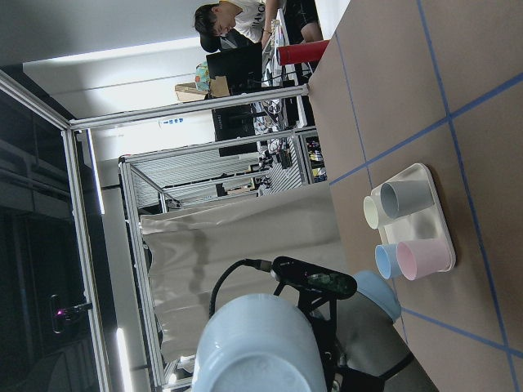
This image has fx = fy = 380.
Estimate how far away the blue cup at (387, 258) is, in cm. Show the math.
Physical span ≈ 7.2 cm
Endpoints: (385, 245), (390, 278)
Apparent span = √((390 - 385)² + (278 - 245)²) = 33 px
Distance = focal length × physical span / apparent span = 380 × 7.2 / 33 = 82.9 cm
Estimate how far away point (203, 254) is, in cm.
194.9
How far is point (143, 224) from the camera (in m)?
1.91
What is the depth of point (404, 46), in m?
0.76
